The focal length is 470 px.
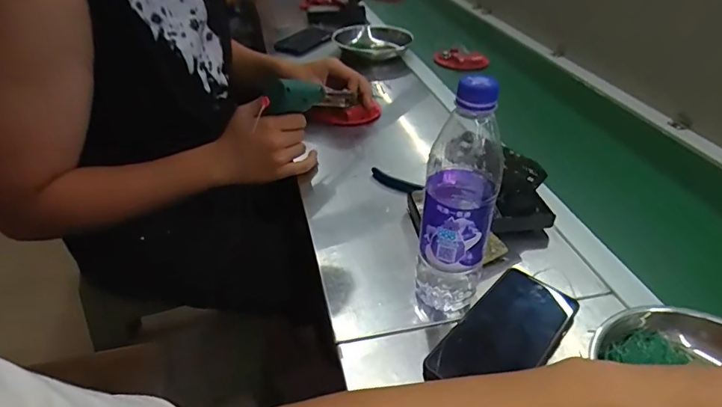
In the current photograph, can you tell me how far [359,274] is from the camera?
92.0 centimetres

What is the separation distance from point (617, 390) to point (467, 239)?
157 millimetres

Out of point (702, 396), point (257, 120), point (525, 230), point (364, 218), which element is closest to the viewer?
point (702, 396)

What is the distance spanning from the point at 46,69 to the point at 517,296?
2.774 ft

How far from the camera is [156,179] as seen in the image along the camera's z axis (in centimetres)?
64.7

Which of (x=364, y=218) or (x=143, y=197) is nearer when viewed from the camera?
(x=143, y=197)

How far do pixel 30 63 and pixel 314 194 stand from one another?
1.802ft

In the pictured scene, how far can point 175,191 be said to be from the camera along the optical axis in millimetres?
663

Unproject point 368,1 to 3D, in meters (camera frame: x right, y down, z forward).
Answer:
(0.022, -0.619, 1.437)

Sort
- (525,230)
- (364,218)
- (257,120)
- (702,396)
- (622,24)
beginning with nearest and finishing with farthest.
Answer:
(702,396), (525,230), (257,120), (364,218), (622,24)

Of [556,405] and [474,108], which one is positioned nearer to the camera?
[556,405]

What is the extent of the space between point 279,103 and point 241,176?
0.116m

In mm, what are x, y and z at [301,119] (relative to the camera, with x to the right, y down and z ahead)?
(-84, -119, 665)

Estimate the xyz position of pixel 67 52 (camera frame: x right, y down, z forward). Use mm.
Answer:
(-452, -232, 720)

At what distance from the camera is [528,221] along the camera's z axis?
570mm

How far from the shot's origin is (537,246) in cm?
59.3

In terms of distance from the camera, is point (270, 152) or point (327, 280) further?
point (327, 280)

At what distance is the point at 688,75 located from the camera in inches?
39.03

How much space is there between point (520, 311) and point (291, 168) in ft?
1.195

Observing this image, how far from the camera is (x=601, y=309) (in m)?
0.479

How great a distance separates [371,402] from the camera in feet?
1.069

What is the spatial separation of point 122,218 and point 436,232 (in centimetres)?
48.0

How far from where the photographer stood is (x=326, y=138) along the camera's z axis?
82.2 centimetres
